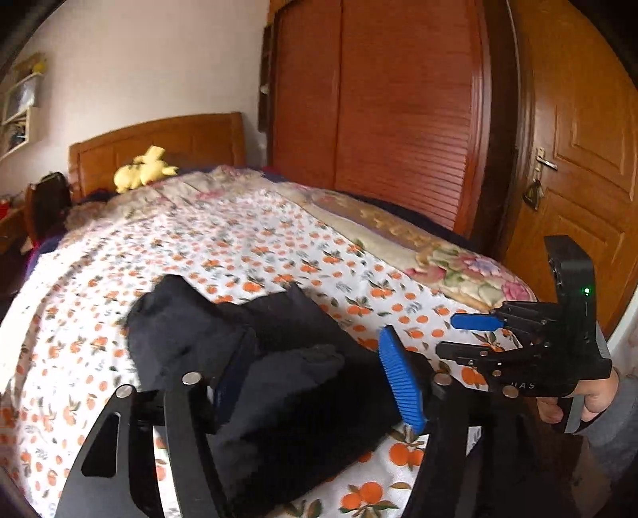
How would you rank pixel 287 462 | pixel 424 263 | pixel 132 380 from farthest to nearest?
pixel 424 263 → pixel 132 380 → pixel 287 462

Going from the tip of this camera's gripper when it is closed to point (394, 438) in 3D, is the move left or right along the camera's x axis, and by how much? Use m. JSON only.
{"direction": "right", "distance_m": 0.086}

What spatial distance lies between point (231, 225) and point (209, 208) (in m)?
0.269

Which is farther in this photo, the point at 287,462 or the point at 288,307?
the point at 288,307

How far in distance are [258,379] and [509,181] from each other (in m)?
1.313

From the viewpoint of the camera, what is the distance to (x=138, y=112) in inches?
47.74

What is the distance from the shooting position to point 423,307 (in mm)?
418

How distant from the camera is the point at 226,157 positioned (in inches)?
68.61

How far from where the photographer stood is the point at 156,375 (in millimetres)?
183

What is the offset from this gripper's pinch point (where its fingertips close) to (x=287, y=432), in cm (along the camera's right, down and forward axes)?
(-2.3, 9.3, 2.8)

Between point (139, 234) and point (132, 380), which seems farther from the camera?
point (139, 234)

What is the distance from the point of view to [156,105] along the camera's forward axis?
50.42 inches

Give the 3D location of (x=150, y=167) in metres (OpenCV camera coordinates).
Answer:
(-1.138, -0.688, 1.282)

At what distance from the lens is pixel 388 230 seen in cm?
69.3

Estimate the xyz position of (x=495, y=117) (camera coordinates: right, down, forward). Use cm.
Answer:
(56.7, -48.1, 51.4)

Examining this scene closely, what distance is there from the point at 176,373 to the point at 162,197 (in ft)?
4.569

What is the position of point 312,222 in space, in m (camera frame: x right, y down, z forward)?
(-0.017, -0.144, 0.760)

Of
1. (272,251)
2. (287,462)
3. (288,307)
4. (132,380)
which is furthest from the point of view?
(272,251)

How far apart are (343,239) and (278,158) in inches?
48.72

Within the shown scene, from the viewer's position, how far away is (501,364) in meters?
0.143

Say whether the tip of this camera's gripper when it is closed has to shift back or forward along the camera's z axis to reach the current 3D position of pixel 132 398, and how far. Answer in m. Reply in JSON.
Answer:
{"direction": "back", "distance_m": 0.072}

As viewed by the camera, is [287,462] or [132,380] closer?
[287,462]

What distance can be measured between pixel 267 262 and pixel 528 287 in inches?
25.72

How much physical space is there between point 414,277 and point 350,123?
0.833 m

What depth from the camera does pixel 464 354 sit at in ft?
0.577

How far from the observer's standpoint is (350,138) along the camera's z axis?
3.311 ft

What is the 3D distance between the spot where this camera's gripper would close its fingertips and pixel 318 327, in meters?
0.229
